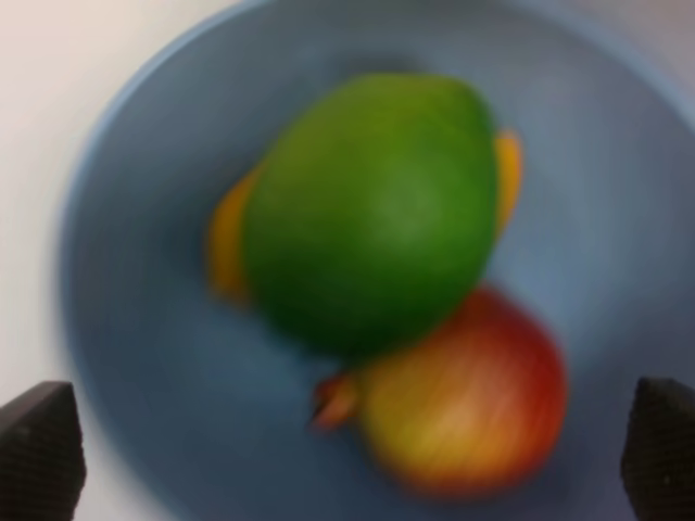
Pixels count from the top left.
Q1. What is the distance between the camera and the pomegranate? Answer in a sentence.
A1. The pomegranate is at a depth of 8.1 in.

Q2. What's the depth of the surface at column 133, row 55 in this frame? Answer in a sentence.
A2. The distance between the lens and the surface at column 133, row 55 is 11.4 in.

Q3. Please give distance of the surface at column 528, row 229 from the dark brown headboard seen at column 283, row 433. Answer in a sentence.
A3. I'd need a view that shows the dark brown headboard, and this one doesn't.

